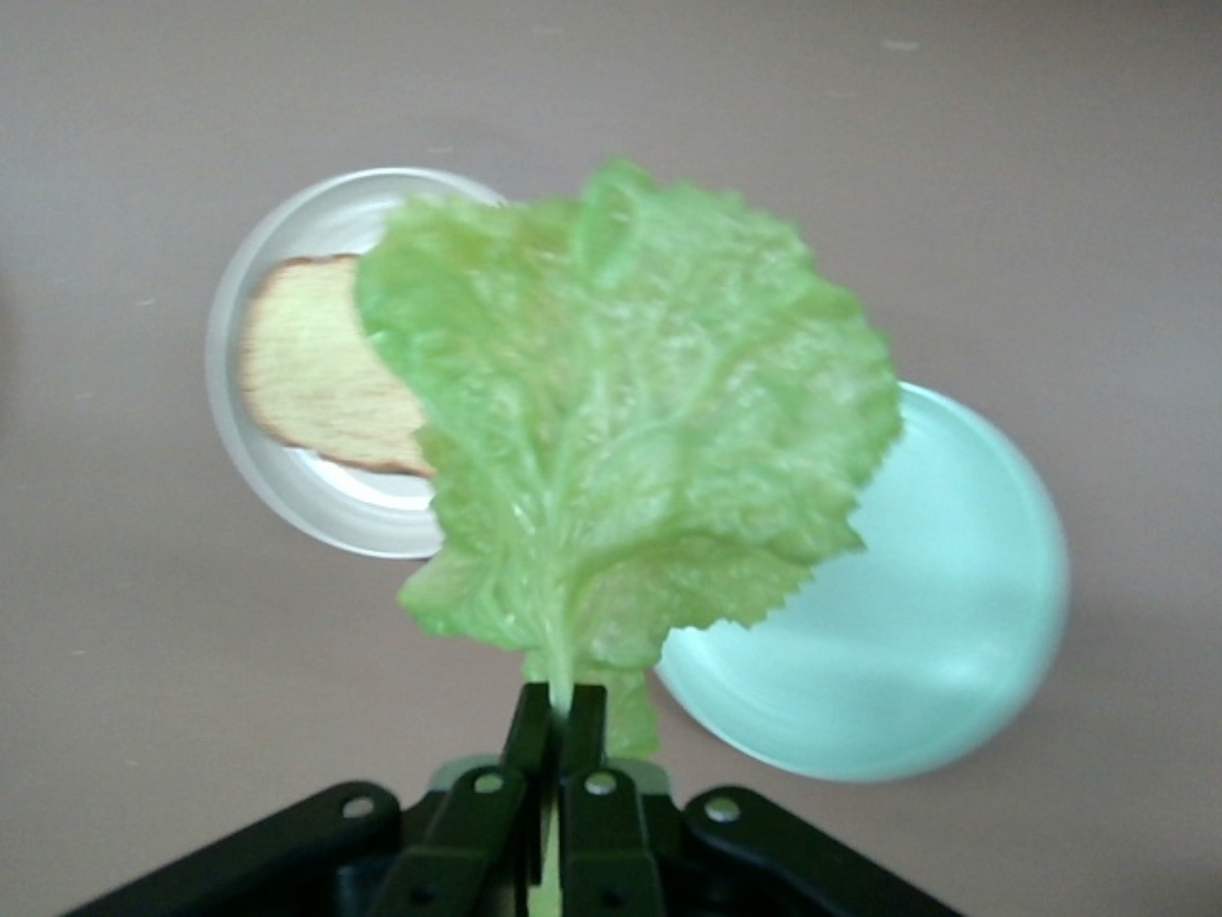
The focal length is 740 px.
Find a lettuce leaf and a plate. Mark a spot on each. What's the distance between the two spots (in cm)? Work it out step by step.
Lettuce leaf: at (663, 409), depth ≈ 14.0 cm
Plate: at (919, 640), depth ≈ 37.3 cm
Difference in the image plane ≈ 17.7 cm
Depth difference = 37.3 − 14.0 = 23.3 cm
Total distance = √(difference in the image plane² + depth difference²) = √(17.7² + 23.3²) = 29.3 cm
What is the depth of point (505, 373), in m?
0.136
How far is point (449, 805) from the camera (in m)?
0.113
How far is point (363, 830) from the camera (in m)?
0.105
